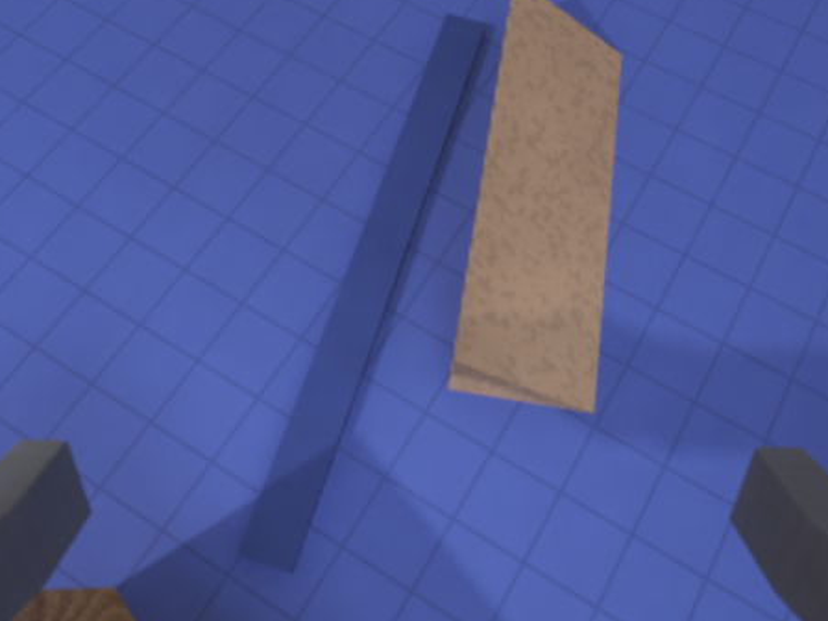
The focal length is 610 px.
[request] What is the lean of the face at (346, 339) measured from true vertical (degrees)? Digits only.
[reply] 90
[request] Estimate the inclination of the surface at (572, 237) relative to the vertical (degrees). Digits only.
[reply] 60
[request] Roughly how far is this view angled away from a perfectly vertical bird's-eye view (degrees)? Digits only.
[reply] 24
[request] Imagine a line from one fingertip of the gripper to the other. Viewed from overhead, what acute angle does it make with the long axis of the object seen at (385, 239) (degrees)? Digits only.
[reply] 73
